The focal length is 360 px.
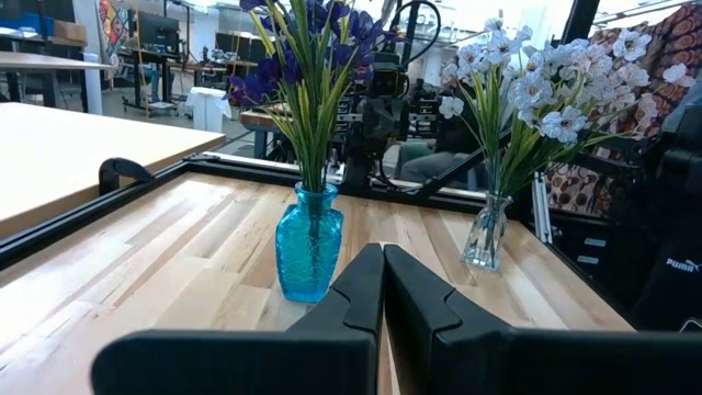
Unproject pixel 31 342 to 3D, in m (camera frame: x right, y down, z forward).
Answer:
(-0.270, 0.119, 0.295)

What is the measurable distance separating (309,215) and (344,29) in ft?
0.584

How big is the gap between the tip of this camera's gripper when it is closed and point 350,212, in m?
0.574

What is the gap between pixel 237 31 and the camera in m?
4.521

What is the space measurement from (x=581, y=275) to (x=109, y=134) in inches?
46.27

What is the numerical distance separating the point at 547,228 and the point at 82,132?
119.0 cm

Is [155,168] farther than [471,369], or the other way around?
[155,168]

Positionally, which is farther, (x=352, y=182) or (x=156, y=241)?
(x=352, y=182)

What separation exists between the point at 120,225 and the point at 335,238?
0.341 metres

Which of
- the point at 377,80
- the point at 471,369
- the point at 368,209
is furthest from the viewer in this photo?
the point at 368,209

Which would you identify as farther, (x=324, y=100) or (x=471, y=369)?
(x=324, y=100)

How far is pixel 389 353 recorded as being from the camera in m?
0.345

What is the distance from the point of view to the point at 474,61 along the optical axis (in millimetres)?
453

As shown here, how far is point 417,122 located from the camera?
609 millimetres

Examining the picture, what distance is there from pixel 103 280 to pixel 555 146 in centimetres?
54.2

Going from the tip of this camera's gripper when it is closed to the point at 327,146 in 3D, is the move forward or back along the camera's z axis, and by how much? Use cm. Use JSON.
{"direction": "forward", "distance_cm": 24.9}

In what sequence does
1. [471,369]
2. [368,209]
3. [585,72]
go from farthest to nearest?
[368,209]
[585,72]
[471,369]

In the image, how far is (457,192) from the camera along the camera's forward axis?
0.824 m

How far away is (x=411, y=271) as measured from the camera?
3.31 inches

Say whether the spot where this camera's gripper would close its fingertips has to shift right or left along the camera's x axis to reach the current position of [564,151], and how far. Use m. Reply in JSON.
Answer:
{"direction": "right", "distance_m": 0.244}

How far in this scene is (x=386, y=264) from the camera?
0.088m

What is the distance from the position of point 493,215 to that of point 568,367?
1.668 ft

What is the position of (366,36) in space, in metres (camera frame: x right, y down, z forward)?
(0.010, -0.130, 0.281)

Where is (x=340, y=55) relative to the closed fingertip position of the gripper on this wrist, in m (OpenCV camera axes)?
(-0.021, -0.139, 0.184)

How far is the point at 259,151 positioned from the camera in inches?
73.12

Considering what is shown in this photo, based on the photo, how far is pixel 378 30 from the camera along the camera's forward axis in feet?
0.899

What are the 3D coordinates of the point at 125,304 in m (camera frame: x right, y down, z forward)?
(-0.229, 0.104, 0.354)
